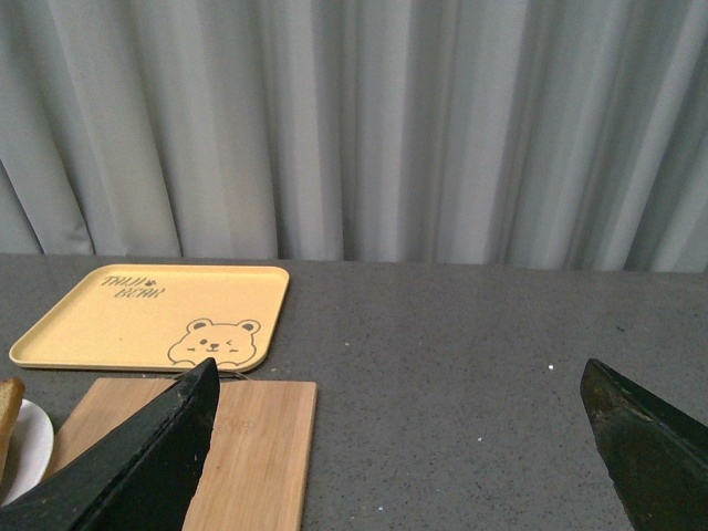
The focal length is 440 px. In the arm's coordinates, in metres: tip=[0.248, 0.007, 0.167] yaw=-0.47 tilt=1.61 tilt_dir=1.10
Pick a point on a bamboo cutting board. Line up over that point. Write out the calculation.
Bamboo cutting board: pixel (251, 483)
Going straight down, the gripper lands: below the picture
Gap right in the picture ~ -0.100 m
Gap up in the picture ~ 0.158 m
Picture right, in the arm's axes = (cos(yaw), sin(yaw)) = (cos(-0.47), sin(-0.47)) = (0.892, -0.453)
Picture up, in the arm's axes = (-sin(yaw), cos(yaw)) = (0.453, 0.892)
Move = gap right * picture right + gap up * picture up = -0.100 * (0.892, -0.453) + 0.158 * (0.453, 0.892) = (-0.018, 0.186) m
Goal = tip + move = (0.248, 0.007) + (-0.018, 0.186) = (0.230, 0.193) m
Length of the move = sqrt((-0.018)**2 + 0.186**2) = 0.187 m
Lined up before moving (within 0.02 m)? 0.187 >= 0.02, so no
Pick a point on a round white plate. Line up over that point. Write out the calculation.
Round white plate: pixel (33, 434)
Going straight down, the gripper lands: below the picture
Gap right in the picture ~ -0.309 m
Gap up in the picture ~ 0.205 m
Picture right, in the arm's axes = (cos(yaw), sin(yaw)) = (cos(-0.47), sin(-0.47)) = (0.892, -0.453)
Picture up, in the arm's axes = (-sin(yaw), cos(yaw)) = (0.453, 0.892)
Move = gap right * picture right + gap up * picture up = -0.309 * (0.892, -0.453) + 0.205 * (0.453, 0.892) = (-0.183, 0.323) m
Goal = tip + move = (0.248, 0.007) + (-0.183, 0.323) = (0.065, 0.330) m
Length of the move = sqrt((-0.183)**2 + 0.323**2) = 0.371 m
Lined up before moving (within 0.02 m)? 0.371 >= 0.02, so no
